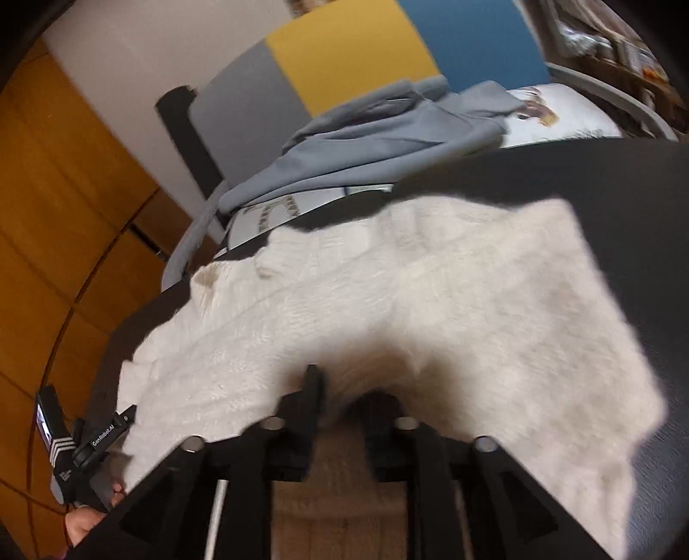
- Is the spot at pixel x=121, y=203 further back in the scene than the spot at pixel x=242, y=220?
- Yes.
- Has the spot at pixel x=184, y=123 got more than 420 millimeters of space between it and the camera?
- Yes.
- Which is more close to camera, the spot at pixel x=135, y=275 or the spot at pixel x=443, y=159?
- The spot at pixel x=443, y=159.
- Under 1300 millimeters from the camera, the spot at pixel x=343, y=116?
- Yes.
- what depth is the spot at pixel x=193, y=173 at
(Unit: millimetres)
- It's about 899 millimeters away.
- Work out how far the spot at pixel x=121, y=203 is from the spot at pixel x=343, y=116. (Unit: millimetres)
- Somewhere around 1094 millimeters.
